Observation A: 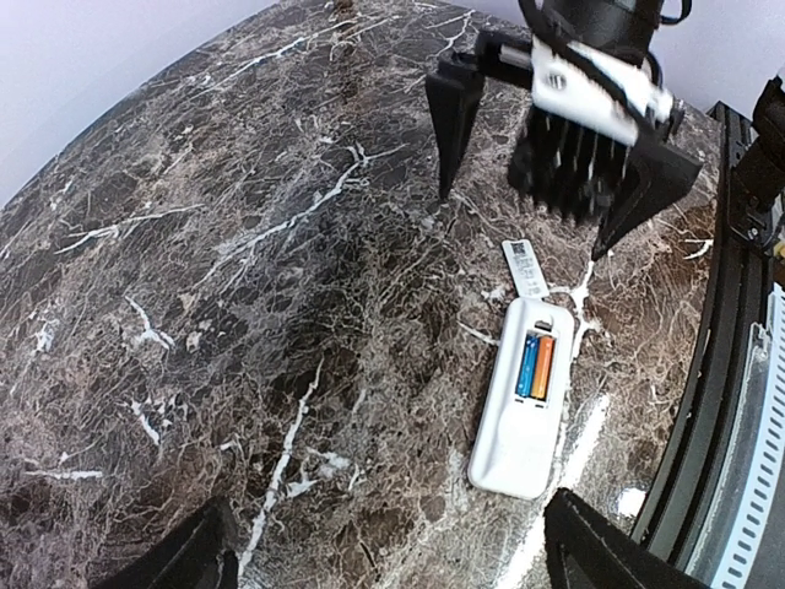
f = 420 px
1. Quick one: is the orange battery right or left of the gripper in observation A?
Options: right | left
right
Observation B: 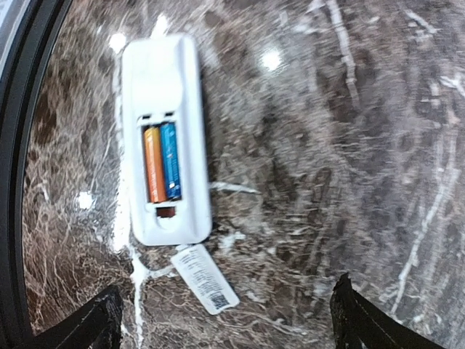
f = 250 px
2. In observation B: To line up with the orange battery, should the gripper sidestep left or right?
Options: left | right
left
